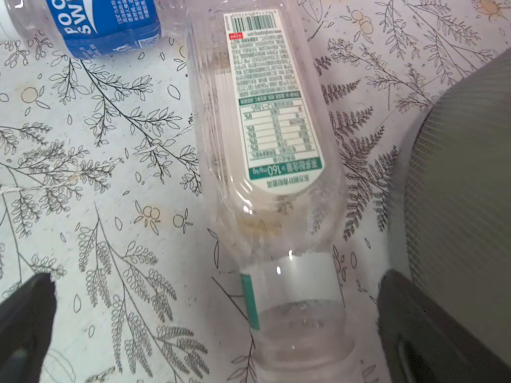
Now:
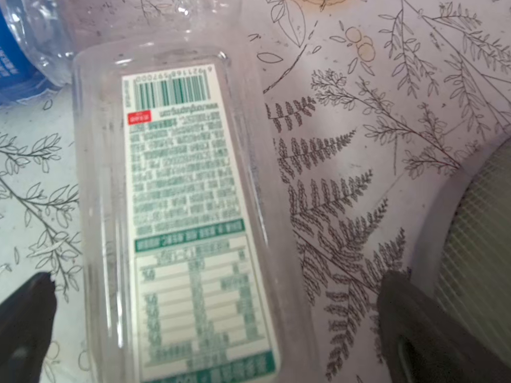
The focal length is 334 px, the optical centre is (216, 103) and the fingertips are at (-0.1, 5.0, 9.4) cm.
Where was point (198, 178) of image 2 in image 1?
[273, 69]
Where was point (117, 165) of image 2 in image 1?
[224, 61]
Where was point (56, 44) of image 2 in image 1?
[173, 0]
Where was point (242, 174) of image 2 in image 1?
[297, 68]
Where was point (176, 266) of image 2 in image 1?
[263, 112]
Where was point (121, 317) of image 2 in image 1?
[234, 136]
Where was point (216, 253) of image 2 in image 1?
[285, 106]
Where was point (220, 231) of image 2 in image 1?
[287, 96]
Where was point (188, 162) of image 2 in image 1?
[266, 60]
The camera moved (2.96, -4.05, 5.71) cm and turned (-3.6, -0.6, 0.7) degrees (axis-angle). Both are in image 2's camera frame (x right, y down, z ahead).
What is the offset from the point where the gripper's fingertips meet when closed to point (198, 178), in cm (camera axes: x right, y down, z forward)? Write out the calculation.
In image 1: (273, 69)
Lens distortion: small
With the camera's turn undone = (273, 69) rotated by (3.6, 0.6, -0.7) degrees = (277, 47)
Disparity in y = 47 - 178 = -131 px
Pixels from centre = 47 - 103 = -56 px
Depth = (focal length * move down - pixels from centre * move ahead) / disparity = (334 * (-4.05) - (-56) * 5.71) / (-131) = (-1352.7 - (-319.76)) / (-131) = -1032.94 / (-131) = 7.9 cm
Right of the camera = (x - centre x) * depth / focal length = (198 - 216) * 7.9 / 334 = -0.4 cm
Down from the camera = (y - centre y) * depth / focal length = (178 - 103) * 7.9 / 334 = 1.8 cm
From the fingertips = (right, down, depth) - fingertips = (-0.4, 1.8, 7.9) - (-0.1, 5.0, 9.4) = (-0.3, -3.2, -1.5) cm
Between the fingers? no
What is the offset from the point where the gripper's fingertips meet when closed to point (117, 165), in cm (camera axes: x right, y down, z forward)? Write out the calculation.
In image 1: (224, 61)
Lens distortion: small
With the camera's turn undone = (224, 61) rotated by (3.6, 0.6, -0.7) degrees = (227, 39)
Disparity in y = 39 - 165 = -126 px
Pixels from centre = 39 - 103 = -64 px
Depth = (focal length * move down - pixels from centre * move ahead) / disparity = (334 * (-4.05) - (-64) * 5.71) / (-126) = (-1352.7 - (-365.44)) / (-126) = -987.26 / (-126) = 7.8 cm
Right of the camera ~ -2.3 cm
Down from the camera ~ 1.3 cm
From the fingertips = (right, down, depth) - fingertips = (-2.3, 1.3, 7.8) - (-0.1, 5.0, 9.4) = (-2.2, -3.7, -1.6) cm
Between the fingers? no
